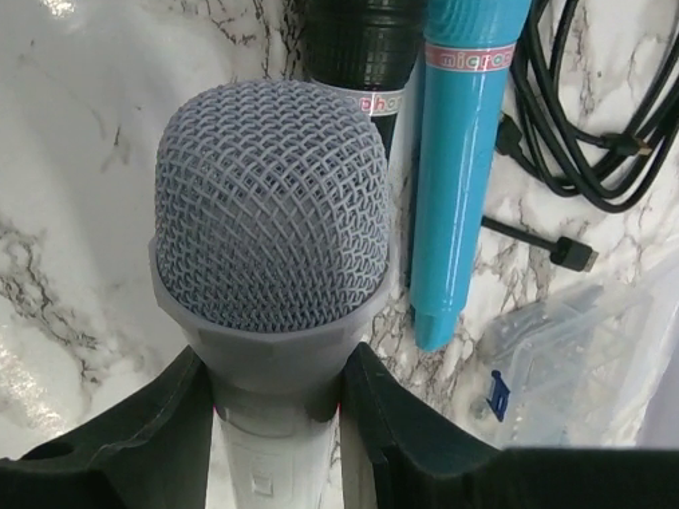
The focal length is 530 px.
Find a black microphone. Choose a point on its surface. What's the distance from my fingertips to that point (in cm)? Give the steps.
Where the fingertips would meet: at (285, 352), depth ≈ 14.9 cm
Black microphone: at (364, 12), depth ≈ 17.7 cm
Forward = object depth - fingertip depth = 17.7 - 14.9 = 2.8 cm
Right of the fingertips ≈ 2.6 cm
Down from the fingertips ≈ -11.2 cm
Distance = √(forward² + right² + down²) = √(2.8² + 2.6² + (-11.2)²) = 11.8 cm
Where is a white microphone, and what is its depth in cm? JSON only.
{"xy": [271, 200], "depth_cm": 8.8}
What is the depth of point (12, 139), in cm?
18.0
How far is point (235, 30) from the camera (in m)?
0.198
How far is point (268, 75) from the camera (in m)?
0.212
